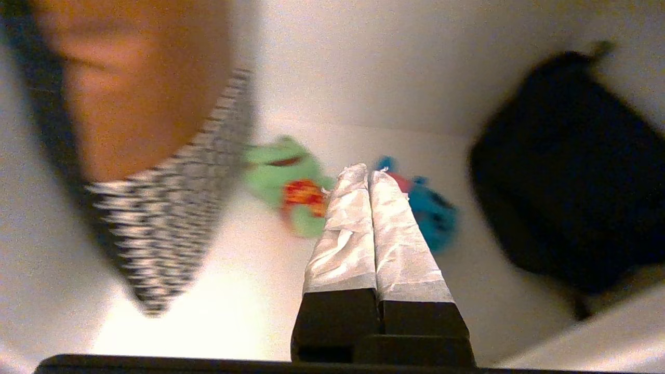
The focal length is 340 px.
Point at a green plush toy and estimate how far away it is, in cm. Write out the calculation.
Position in the image: (284, 178)
Edges: (270, 206), (315, 158)
Apparent size = sqrt((315 - 270)**2 + (206 - 158)**2) = 66 px
Real size ~ 11.0 cm
Depth = focal length * real size / apparent size = 340 * 11.0 / 66 = 56.7 cm
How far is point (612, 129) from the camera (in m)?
0.524
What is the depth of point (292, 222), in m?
0.528
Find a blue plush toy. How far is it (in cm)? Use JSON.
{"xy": [435, 213], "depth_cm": 50.6}
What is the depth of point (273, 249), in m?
0.500
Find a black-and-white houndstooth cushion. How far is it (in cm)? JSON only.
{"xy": [158, 205], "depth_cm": 30.6}
